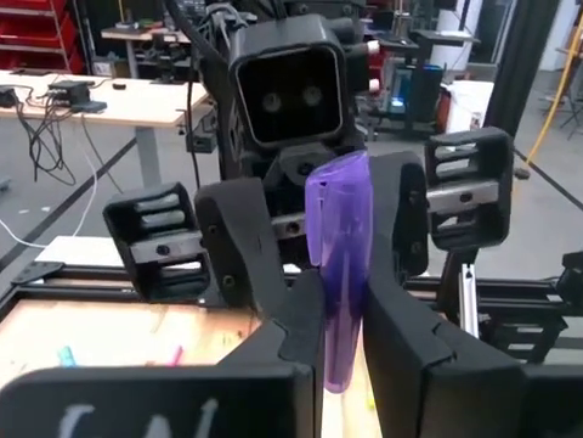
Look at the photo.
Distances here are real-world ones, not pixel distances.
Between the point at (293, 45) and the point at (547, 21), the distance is 43 cm.
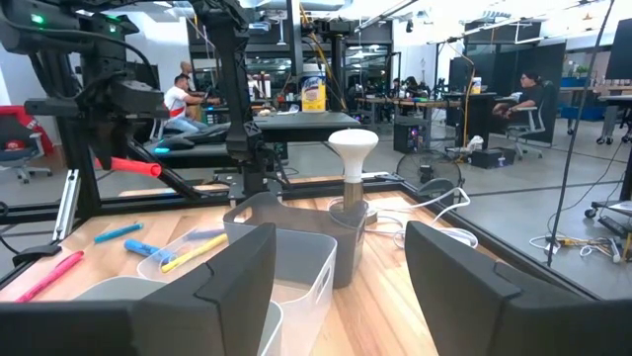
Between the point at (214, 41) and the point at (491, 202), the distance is 310 cm.
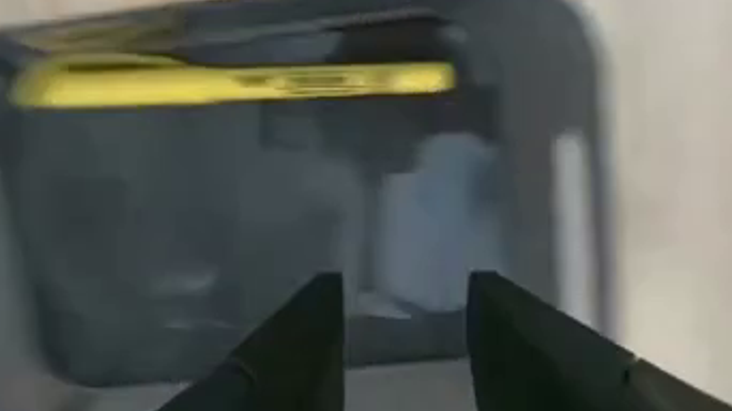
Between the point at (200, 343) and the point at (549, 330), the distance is 19 cm.
